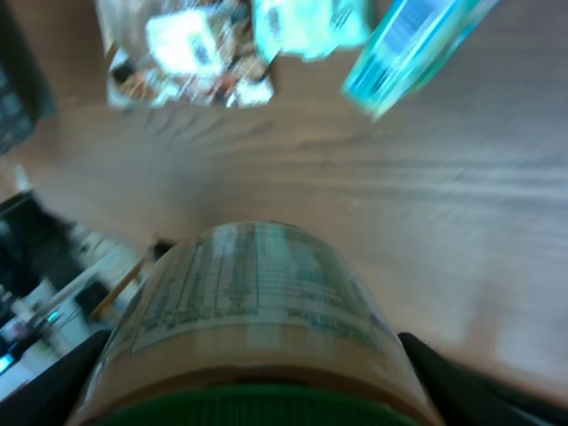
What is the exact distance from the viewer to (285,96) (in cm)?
26.7

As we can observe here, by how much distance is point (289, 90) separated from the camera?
0.860 feet

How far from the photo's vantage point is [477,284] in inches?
10.51

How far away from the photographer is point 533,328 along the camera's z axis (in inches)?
10.33

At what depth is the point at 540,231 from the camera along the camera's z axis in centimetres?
22.3

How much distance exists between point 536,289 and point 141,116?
35.8 cm

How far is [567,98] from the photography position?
0.592ft

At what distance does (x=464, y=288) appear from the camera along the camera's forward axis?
27.5 centimetres

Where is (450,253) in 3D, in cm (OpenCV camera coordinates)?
(11.2, 2.8, 26.5)

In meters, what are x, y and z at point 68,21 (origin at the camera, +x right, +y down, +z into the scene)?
(-0.208, -0.184, 0.355)

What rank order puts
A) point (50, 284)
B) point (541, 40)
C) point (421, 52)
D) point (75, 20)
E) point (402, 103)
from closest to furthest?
point (421, 52) → point (541, 40) → point (402, 103) → point (75, 20) → point (50, 284)

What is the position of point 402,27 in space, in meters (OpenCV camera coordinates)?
(0.046, -0.072, 0.150)

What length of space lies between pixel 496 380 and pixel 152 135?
0.375 metres

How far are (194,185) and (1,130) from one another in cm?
23.0

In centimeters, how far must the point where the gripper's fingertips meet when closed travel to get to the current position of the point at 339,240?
23.1

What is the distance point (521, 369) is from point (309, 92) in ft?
0.823

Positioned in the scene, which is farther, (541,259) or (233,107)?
(233,107)

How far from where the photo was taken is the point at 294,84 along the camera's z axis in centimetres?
25.7

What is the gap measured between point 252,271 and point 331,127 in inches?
7.69

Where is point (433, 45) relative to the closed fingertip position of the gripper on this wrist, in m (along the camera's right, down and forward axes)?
(0.062, -0.098, 0.054)

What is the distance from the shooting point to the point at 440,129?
0.723ft

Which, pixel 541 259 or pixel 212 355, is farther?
pixel 541 259

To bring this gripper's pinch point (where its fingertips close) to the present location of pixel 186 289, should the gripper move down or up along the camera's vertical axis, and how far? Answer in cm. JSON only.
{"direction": "up", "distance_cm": 1.9}

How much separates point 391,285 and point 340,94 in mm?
160

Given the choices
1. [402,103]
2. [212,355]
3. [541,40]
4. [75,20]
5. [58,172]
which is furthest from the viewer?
[58,172]

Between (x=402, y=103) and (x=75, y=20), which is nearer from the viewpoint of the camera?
(x=402, y=103)

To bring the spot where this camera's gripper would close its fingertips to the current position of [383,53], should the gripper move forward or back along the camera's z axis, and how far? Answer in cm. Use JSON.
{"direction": "forward", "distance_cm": 6.5}
